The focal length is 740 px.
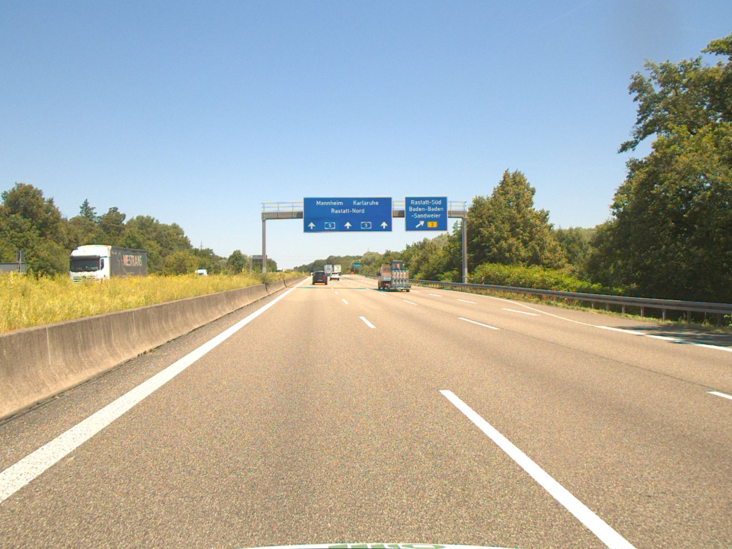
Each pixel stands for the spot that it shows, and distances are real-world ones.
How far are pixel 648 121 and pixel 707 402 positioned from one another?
1446 inches

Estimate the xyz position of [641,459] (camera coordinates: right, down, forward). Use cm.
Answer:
(234, 149, 633)

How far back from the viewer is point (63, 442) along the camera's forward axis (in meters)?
6.56

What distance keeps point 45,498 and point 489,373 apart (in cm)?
798

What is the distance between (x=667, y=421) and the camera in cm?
803

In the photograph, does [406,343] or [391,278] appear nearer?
[406,343]

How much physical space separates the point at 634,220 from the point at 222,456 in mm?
34695

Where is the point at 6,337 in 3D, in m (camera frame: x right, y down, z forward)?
(-3.84, 0.64, 7.79)

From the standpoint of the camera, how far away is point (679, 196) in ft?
126

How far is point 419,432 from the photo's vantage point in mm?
7270

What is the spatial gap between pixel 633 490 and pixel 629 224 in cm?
3616

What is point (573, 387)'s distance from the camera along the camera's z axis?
1036 cm

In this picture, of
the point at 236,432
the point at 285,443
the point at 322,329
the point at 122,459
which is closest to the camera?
the point at 122,459

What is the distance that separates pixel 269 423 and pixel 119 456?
183 centimetres

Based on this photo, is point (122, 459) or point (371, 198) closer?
point (122, 459)

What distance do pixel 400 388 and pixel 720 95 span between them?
113ft

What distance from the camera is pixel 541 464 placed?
6.12 meters

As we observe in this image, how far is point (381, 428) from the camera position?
24.3ft

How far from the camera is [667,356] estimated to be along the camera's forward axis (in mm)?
14704

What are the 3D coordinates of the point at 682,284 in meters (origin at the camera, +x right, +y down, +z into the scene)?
(17.47, 0.54, 41.18)

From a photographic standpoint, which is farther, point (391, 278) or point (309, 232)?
point (309, 232)

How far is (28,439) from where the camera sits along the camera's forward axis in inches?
263

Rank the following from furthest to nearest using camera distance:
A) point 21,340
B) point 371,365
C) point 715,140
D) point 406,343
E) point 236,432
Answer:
point 715,140, point 406,343, point 371,365, point 21,340, point 236,432
